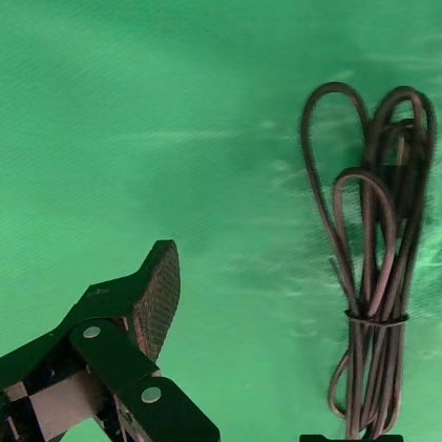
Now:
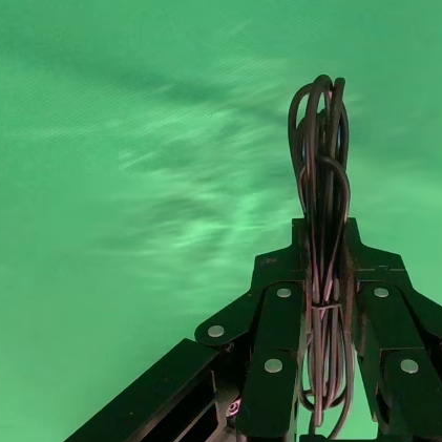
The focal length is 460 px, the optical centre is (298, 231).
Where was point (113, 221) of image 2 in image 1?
[253, 253]
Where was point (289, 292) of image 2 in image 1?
on the gripper
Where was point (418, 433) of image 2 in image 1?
on the gripper
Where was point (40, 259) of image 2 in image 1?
hidden
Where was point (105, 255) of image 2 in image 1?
[239, 295]
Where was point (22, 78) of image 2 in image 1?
[147, 61]
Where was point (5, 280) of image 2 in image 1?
hidden
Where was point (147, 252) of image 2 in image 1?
[292, 292]
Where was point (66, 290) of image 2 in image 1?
[188, 335]
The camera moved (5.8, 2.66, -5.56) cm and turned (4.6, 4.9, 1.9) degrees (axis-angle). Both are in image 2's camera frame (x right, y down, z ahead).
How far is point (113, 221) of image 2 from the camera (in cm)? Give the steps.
In image 1: (253, 253)
Lens distortion: small
Without the rotation = (253, 253) rotated by (-4.6, -4.9, -1.9) degrees = (214, 293)
Parallax in x = 214 − 113 = 101 px
Pixels from centre = 214 − 298 = -84 px
Depth = (focal length × move right − pixels from centre × move ahead) ÷ parallax = (460 × 5.8 − (-84) × (-5.56)) ÷ 101 = (2668 − 467.04) ÷ 101 = 2200.96 ÷ 101 = 21.8 cm
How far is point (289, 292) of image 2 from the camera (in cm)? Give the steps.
In image 1: it moves with the camera, so can't triangulate
Estimated depth ≈ 11.3 cm
